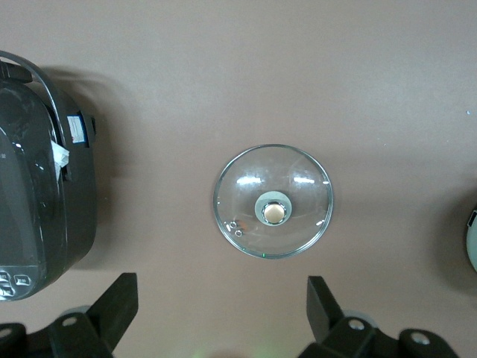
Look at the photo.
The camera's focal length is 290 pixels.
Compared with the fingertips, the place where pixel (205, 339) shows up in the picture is lower.
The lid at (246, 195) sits 42 cm from the gripper's fingertips.
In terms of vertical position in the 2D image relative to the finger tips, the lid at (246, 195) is further up.
